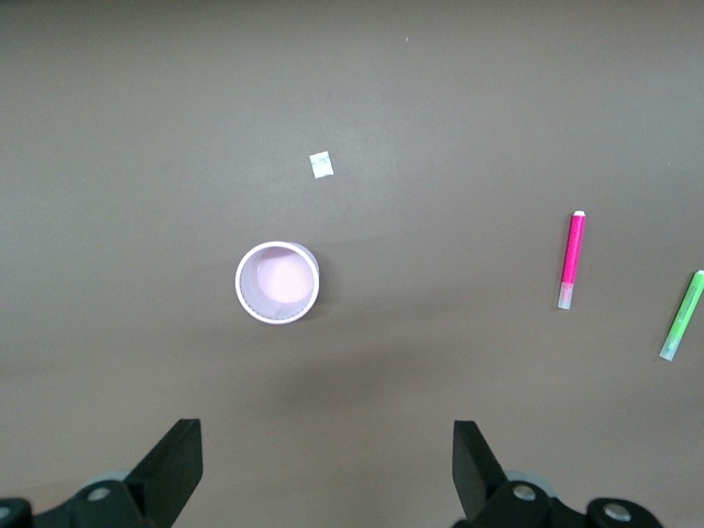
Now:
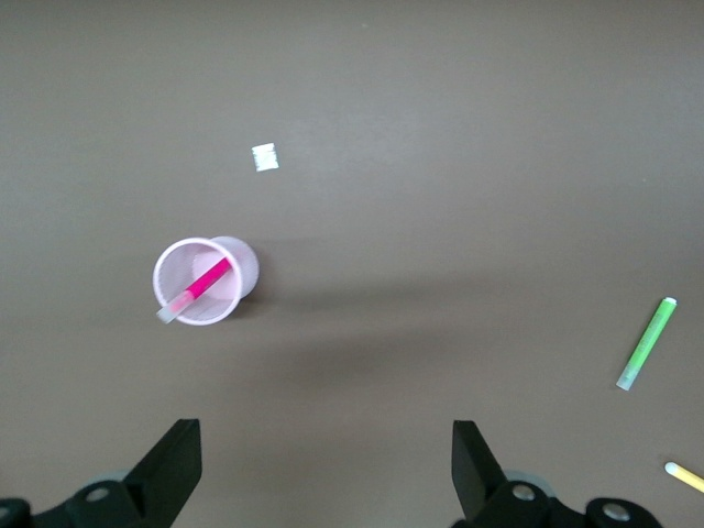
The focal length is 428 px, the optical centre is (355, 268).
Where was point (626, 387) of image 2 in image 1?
[669, 357]
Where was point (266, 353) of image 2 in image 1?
[331, 351]
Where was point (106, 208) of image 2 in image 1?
[172, 223]
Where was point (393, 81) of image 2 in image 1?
[436, 88]
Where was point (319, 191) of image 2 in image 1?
[373, 194]
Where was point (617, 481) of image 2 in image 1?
[668, 449]
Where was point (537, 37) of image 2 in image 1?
[563, 41]
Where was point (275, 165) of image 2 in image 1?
[331, 172]
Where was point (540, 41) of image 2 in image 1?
[566, 44]
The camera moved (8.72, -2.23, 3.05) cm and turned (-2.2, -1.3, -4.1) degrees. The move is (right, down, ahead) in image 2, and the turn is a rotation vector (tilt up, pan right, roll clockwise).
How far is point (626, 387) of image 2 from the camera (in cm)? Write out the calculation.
Match in image 1: (669, 357)
Lens distortion: small
Without the rotation = (669, 357) rotated by (2.2, 1.3, 4.1) degrees = (675, 364)
Shift in x = 675 - 626 = 49 px
Pixels from centre = 675 - 355 = 320 px
Depth = (focal length * move right - pixels from centre * move ahead) / shift = (428 * 8.72 - 320 * 3.05) / 49 = (3732.16 - 976) / 49 = 2756.16 / 49 = 56.2 cm
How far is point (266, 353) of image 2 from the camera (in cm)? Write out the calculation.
Match in image 1: (331, 351)
Lens distortion: small
Without the rotation = (331, 351) rotated by (2.2, 1.3, 4.1) degrees = (336, 332)
Shift in x = 336 - 266 = 70 px
Pixels from centre = 336 - 355 = -19 px
Depth = (focal length * move right - pixels from centre * move ahead) / shift = (428 * 8.72 - (-19) * 3.05) / 70 = (3732.16 - (-57.95)) / 70 = 3790.11 / 70 = 54.1 cm
